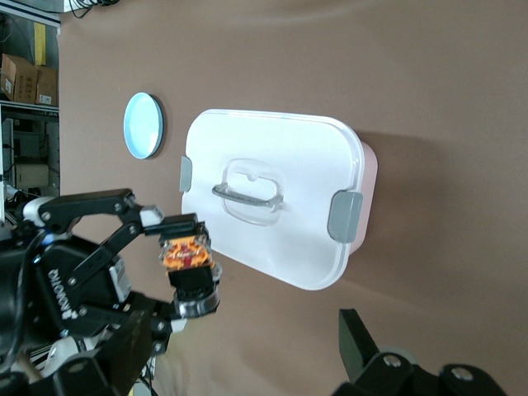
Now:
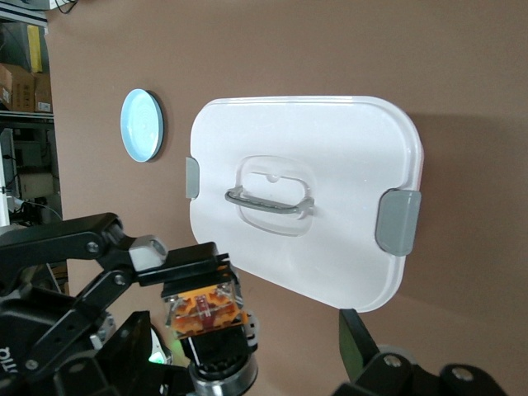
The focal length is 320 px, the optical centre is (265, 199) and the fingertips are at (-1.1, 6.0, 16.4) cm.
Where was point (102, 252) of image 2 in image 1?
[123, 211]
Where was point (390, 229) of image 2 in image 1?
[338, 222]
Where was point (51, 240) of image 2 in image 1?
[91, 201]
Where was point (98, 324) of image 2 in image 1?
[114, 261]
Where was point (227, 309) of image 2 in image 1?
[200, 254]
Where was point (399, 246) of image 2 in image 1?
[344, 235]
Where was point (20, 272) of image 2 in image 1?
[70, 220]
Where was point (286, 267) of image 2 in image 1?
[258, 252]
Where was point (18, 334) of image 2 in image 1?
[64, 261]
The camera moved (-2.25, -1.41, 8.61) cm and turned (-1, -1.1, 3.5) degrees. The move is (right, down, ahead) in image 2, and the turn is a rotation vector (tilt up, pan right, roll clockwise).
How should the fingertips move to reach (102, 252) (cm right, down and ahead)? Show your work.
Match in image 1: (123, 211)
Lens distortion: small
With the camera's turn undone = (123, 211) rotated by (1, 1.1, -3.5) degrees = (131, 214)
Disparity in y = 214 - 252 = -38 px
Pixels from centre = 214 - 199 = 15 px
Depth = (focal length * move down - pixels from centre * move ahead) / disparity = (320 * (-1.41) - 15 * 8.61) / (-38) = (-451.2 - 129.15) / (-38) = -580.35 / (-38) = 15.3 cm
Right of the camera = (x - centre x) * depth / focal length = (102 - 265) * 15.3 / 320 = -7.8 cm
Down from the camera = (y - centre y) * depth / focal length = (252 - 199) * 15.3 / 320 = 2.5 cm
From the fingertips = (right, down, depth) - fingertips = (-7.8, 2.5, 15.3) - (-1.1, 6.0, 16.4) = (-6.7, -3.5, -1.1) cm
Is that point where the fingertips would close? no
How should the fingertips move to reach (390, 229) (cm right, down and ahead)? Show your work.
Match in image 1: (338, 222)
Lens distortion: small
With the camera's turn undone = (338, 222) rotated by (1, 1.1, -3.5) degrees = (346, 212)
Disparity in x = 346 - 390 = -44 px
Pixels from centre = 346 - 265 = 81 px
Depth = (focal length * move right - pixels from centre * move ahead) / disparity = (320 * (-2.25) - 81 * 8.61) / (-44) = (-720 - 697.41) / (-44) = -1417.41 / (-44) = 32.2 cm
Right of the camera = (x - centre x) * depth / focal length = (390 - 265) * 32.2 / 320 = 12.6 cm
Down from the camera = (y - centre y) * depth / focal length = (229 - 199) * 32.2 / 320 = 3.0 cm
From the fingertips = (right, down, depth) - fingertips = (12.6, 3.0, 32.2) - (-1.1, 6.0, 16.4) = (13.7, -3.0, 15.8) cm
Is that point where the fingertips would close? no
